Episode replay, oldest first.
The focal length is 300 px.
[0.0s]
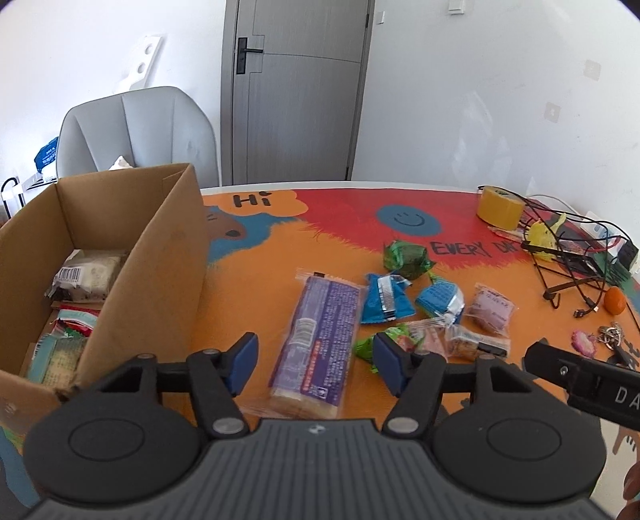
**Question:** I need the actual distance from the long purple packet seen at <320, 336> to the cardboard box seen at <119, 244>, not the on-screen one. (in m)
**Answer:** About 0.206 m.

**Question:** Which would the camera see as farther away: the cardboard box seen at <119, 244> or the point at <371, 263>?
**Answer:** The point at <371, 263>.

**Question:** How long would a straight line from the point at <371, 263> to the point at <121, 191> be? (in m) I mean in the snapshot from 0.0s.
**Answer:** About 0.250 m.

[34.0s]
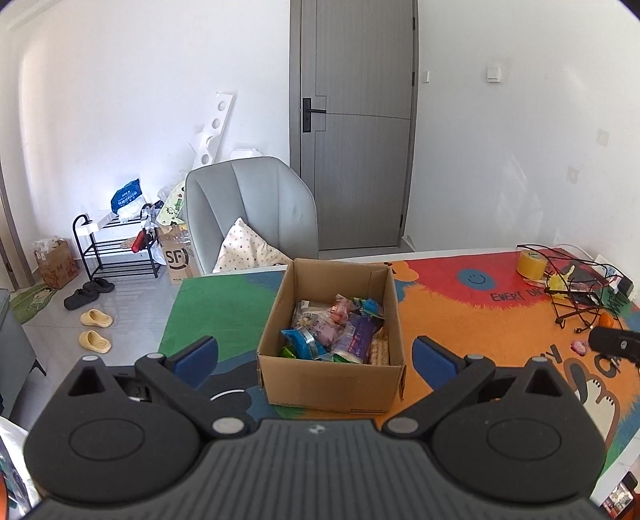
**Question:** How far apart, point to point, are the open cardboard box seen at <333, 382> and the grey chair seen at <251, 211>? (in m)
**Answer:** About 0.795 m.

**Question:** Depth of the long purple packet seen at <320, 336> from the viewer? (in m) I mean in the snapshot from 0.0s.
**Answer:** About 0.186 m.

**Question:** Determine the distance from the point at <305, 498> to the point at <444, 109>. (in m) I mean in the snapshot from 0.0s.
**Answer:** About 1.275 m.

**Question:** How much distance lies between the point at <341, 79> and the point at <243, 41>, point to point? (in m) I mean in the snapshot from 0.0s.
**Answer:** About 0.640 m.

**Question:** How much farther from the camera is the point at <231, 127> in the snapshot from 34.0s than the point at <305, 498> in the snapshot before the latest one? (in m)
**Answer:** 1.641 m.

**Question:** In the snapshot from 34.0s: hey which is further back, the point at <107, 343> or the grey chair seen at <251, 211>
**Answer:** The point at <107, 343>.

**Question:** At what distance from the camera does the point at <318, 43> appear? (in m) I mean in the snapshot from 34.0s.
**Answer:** About 1.480 m.

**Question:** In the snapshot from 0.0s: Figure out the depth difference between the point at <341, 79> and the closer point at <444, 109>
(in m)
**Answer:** About 0.567 m.

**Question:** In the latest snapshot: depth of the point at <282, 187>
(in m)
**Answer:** About 1.010 m.

